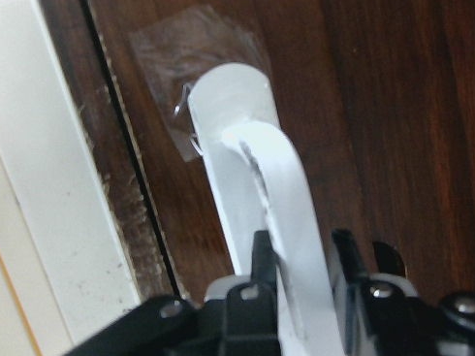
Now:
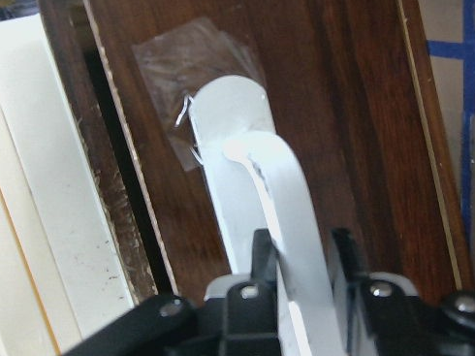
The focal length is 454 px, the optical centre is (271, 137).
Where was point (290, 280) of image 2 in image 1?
moved
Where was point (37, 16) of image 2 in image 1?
out of view
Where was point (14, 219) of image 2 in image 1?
out of view
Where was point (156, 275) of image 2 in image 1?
hidden
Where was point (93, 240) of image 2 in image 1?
[102, 263]
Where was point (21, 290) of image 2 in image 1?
[9, 328]
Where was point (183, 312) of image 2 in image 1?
on the gripper
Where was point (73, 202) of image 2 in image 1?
[74, 215]
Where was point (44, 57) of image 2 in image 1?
[31, 20]
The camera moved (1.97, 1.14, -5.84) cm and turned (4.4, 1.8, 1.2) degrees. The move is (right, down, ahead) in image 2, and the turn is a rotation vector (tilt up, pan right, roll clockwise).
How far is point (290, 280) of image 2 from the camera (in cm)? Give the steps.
In image 1: it moved, so can't triangulate
Estimated depth ~ 13.7 cm
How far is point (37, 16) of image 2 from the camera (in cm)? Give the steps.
In image 1: out of view, so can't triangulate
Estimated depth ~ 21.3 cm
